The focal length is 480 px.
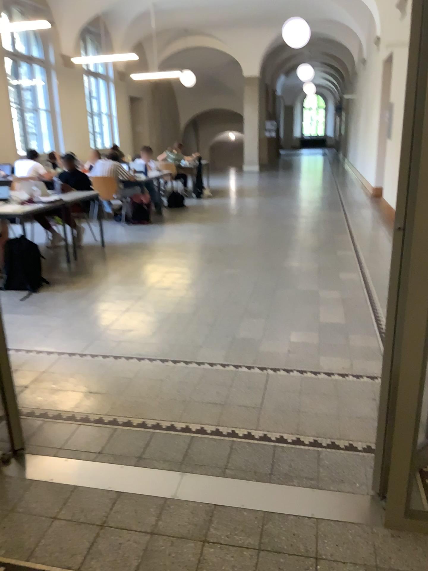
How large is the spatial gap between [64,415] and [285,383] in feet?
4.17

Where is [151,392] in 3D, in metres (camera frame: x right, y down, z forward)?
(-0.36, 0.66, 2.78)

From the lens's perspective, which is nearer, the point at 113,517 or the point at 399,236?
the point at 399,236

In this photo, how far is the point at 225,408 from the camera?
2605 millimetres

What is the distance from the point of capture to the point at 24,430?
2428mm

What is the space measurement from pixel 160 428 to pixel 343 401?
1.01 metres

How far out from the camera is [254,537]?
1765mm

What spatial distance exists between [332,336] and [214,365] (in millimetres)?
946

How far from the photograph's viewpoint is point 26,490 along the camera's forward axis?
2035 mm

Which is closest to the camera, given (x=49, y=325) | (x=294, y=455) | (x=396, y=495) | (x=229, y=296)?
(x=396, y=495)

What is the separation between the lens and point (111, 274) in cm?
493

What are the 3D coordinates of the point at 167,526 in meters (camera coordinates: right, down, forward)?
(-0.17, 0.94, 1.81)

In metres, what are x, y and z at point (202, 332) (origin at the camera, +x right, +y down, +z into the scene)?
(-0.08, 0.40, 3.60)

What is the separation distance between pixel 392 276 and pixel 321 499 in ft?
3.15

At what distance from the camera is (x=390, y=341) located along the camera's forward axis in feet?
5.64

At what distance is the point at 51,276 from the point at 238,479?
3.46 metres

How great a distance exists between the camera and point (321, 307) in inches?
157

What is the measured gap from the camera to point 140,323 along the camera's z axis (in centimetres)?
379

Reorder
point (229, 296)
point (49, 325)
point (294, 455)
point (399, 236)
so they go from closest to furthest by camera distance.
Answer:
1. point (399, 236)
2. point (294, 455)
3. point (49, 325)
4. point (229, 296)

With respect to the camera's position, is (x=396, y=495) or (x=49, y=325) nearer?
(x=396, y=495)

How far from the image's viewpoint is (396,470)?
5.66ft

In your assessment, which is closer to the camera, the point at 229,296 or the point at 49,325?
the point at 49,325

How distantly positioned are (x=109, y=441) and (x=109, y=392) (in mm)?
459
